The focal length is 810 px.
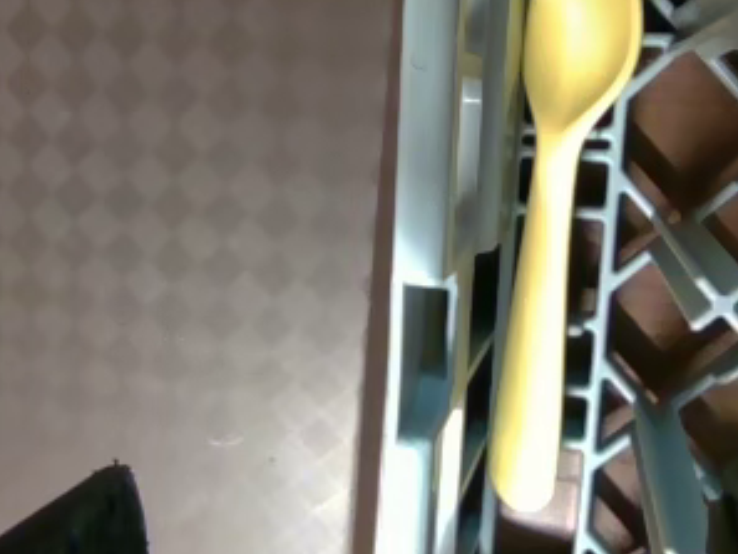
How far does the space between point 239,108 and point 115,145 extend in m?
0.045

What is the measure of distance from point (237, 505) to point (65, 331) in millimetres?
83

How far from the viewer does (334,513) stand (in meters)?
0.272

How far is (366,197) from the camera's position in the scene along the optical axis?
24.7 centimetres

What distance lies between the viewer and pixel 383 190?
0.245 meters

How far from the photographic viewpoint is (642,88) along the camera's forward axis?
0.221m

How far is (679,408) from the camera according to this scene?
0.219m

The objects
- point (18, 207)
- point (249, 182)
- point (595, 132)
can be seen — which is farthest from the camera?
point (18, 207)

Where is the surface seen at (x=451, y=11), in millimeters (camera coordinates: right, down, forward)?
(14, -45, 135)

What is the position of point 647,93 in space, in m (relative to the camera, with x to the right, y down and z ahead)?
(0.079, -0.052, 0.221)

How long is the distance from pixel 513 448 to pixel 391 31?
4.91 inches

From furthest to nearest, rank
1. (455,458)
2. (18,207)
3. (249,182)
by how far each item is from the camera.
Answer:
1. (18,207)
2. (249,182)
3. (455,458)

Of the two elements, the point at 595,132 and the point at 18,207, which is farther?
the point at 18,207

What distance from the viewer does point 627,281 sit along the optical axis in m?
0.232

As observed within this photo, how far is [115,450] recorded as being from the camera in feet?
0.946

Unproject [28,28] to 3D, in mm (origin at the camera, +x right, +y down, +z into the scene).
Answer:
(-110, -81, 264)

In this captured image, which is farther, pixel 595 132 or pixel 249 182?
pixel 249 182

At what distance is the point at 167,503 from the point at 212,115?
13.5 centimetres

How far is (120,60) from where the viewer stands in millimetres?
258

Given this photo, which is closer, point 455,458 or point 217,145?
point 455,458

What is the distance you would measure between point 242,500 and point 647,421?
13.9 cm

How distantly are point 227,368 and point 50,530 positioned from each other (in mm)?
190

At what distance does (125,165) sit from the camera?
26.5 cm
